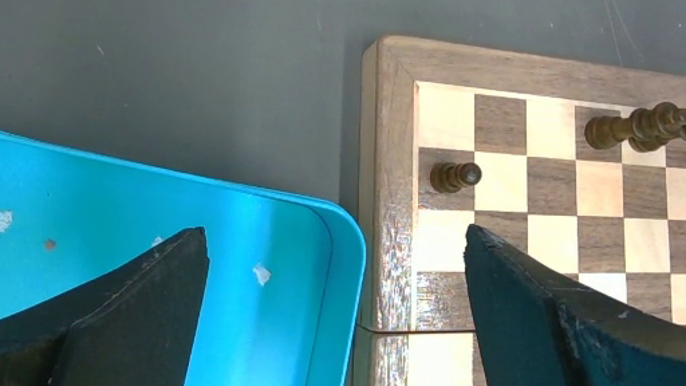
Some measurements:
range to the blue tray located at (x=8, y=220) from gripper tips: 16.0 cm
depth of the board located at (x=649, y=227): 28.7 cm
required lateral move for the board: right
